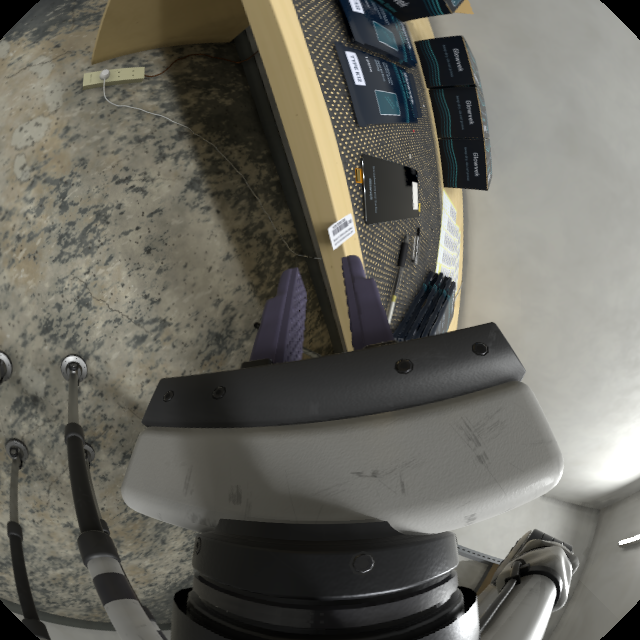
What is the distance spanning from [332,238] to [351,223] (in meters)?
0.032

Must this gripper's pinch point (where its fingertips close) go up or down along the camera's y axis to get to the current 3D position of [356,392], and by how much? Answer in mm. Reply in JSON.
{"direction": "down", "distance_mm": 43}

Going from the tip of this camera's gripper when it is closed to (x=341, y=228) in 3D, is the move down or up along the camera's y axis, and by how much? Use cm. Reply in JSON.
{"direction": "up", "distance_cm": 5.3}

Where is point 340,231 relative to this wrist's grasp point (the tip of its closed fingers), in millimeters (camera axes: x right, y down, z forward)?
(16, -50, 60)

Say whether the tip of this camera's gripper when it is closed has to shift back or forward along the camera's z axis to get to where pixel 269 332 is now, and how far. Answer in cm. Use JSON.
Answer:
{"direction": "back", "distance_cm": 4.7}

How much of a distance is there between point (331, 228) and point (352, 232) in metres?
0.033

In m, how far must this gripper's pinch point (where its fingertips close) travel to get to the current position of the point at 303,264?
1.134

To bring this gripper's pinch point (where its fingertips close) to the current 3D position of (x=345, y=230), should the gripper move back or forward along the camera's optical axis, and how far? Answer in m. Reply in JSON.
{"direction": "forward", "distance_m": 0.065}

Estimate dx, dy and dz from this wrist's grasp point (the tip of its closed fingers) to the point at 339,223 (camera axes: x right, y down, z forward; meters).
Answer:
(0.015, -0.056, 0.056)

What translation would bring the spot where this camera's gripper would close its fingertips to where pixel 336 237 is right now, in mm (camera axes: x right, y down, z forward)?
(12, -43, 57)

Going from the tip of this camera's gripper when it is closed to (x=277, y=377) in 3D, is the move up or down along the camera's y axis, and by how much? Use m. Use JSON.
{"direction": "down", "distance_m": 0.041}

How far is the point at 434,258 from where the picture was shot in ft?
1.490

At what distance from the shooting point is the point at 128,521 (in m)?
0.686

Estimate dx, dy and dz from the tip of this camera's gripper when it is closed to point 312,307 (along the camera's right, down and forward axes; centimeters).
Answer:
(-4.3, -4.2, 123.5)

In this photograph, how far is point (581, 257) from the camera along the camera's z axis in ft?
1.481

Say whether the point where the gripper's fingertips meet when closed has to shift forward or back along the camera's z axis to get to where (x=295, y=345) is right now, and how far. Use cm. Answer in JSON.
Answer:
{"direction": "back", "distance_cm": 4.1}

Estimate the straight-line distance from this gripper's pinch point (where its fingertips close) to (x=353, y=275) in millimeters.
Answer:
32

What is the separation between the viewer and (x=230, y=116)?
726mm

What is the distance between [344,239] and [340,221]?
17 millimetres

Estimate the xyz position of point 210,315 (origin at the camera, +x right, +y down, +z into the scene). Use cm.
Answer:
(-42.0, -1.7, 92.3)
